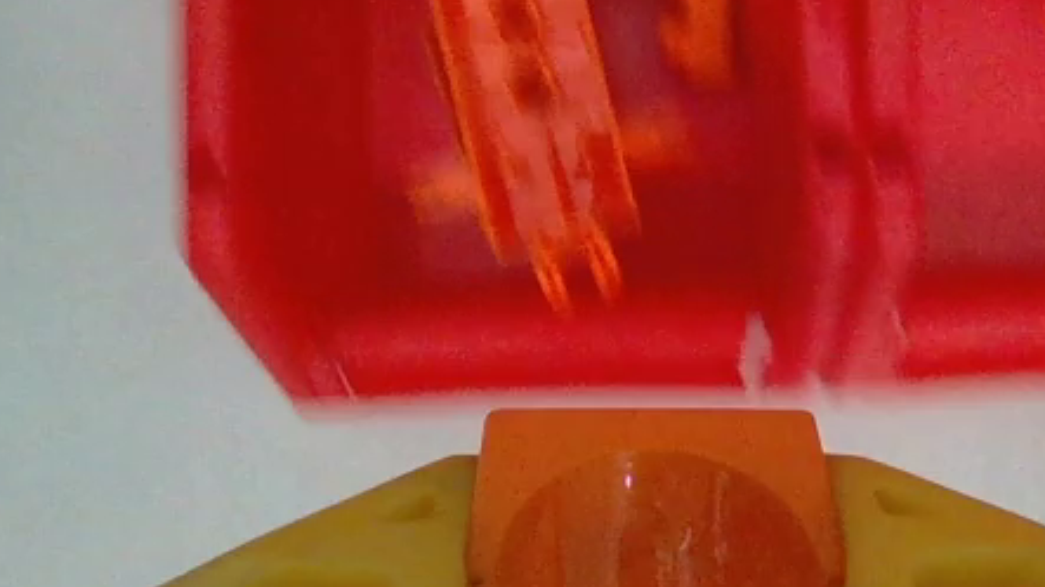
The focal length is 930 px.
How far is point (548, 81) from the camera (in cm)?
19.4
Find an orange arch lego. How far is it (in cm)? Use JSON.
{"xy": [652, 559], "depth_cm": 7.7}
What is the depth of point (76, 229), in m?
0.242
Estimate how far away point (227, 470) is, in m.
0.243
